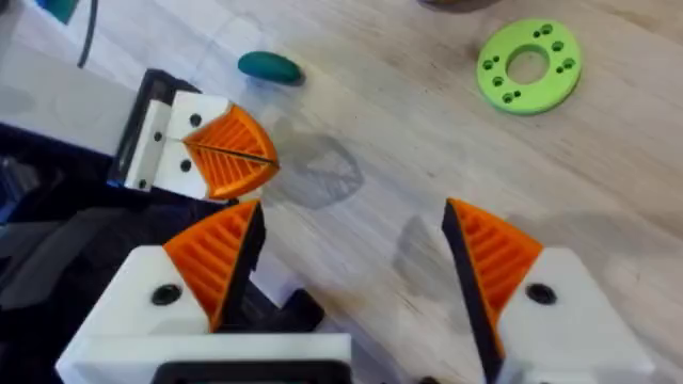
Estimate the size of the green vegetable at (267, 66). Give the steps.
Real size ≈ 8.4 cm
Opposite edges: (239, 59), (303, 75)
Size in the image = sqrt((303 - 239)^2 + (75 - 59)^2) = 66 px
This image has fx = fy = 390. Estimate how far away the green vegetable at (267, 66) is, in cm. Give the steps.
Depth = focal length * real size / size in the image = 390 * 8.4 / 66 = 49.6 cm
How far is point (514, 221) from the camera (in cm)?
38.3
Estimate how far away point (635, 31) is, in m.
0.351
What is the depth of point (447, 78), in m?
0.413
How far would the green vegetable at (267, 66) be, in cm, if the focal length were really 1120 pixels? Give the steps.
Depth = focal length * real size / size in the image = 1120 * 8.4 / 66 = 142.5 cm
